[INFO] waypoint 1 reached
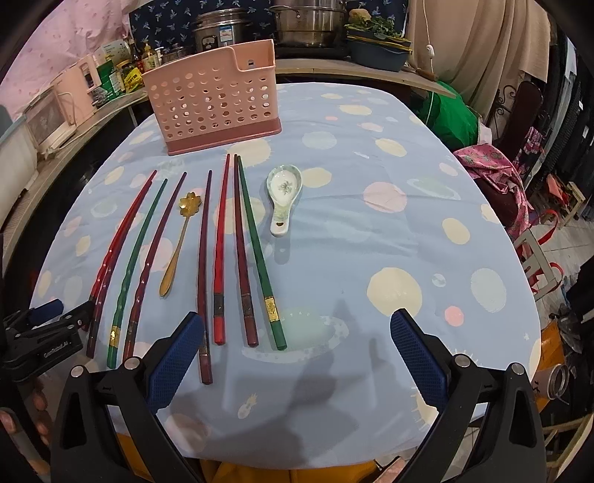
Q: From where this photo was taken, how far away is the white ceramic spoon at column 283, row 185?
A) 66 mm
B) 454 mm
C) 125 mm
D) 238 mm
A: D) 238 mm
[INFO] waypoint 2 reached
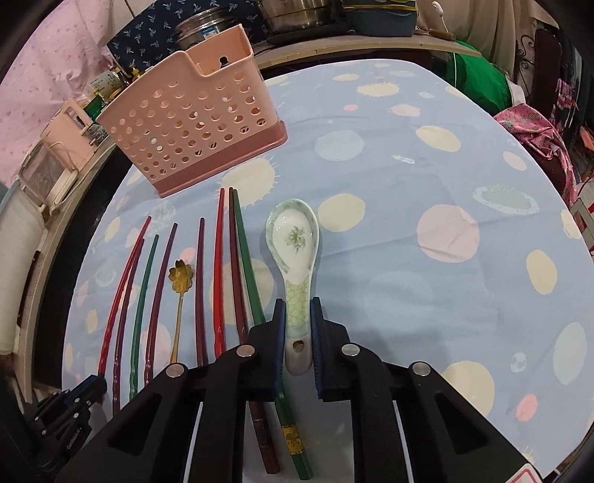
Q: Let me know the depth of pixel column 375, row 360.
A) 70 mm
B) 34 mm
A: A) 70 mm
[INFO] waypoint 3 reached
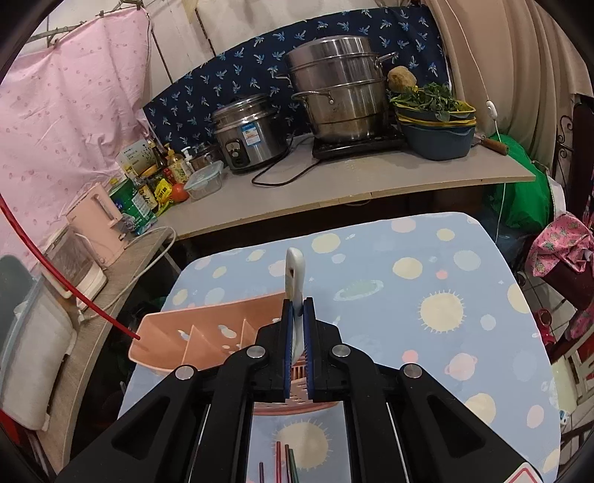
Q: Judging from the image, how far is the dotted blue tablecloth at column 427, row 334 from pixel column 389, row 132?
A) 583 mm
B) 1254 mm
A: A) 583 mm
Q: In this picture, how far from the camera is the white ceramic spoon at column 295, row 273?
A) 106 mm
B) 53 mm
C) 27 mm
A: A) 106 mm
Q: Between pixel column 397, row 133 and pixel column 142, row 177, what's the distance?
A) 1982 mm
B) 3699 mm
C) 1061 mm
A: C) 1061 mm
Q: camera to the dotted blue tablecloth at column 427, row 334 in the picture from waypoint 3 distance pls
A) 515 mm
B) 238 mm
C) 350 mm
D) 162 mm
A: B) 238 mm
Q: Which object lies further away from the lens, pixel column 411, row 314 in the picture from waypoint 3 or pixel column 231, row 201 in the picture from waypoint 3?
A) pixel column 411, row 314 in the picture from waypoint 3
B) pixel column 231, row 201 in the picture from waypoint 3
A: B) pixel column 231, row 201 in the picture from waypoint 3
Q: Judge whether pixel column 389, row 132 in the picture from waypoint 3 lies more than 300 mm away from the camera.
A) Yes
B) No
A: A) Yes
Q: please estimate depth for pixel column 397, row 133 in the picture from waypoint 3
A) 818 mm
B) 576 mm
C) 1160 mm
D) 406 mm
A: B) 576 mm
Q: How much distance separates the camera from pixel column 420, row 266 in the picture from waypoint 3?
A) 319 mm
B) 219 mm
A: A) 319 mm
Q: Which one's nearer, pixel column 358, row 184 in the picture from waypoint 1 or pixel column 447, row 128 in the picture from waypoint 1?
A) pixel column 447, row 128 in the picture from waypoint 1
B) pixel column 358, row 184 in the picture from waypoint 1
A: B) pixel column 358, row 184 in the picture from waypoint 1
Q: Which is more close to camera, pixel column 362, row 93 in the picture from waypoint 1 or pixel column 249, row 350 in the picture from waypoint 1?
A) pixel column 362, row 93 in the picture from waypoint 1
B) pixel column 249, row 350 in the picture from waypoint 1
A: B) pixel column 249, row 350 in the picture from waypoint 1
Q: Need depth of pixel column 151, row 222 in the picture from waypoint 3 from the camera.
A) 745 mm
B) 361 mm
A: A) 745 mm
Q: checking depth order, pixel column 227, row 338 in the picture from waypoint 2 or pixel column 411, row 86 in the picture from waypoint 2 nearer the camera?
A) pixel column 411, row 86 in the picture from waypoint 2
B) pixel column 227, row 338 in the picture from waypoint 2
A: B) pixel column 227, row 338 in the picture from waypoint 2
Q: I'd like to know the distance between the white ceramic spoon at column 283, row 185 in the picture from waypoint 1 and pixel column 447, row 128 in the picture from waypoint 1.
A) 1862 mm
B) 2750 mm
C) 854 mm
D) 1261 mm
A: C) 854 mm
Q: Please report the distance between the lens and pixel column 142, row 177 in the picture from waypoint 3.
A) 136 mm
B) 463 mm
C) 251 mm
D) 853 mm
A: D) 853 mm
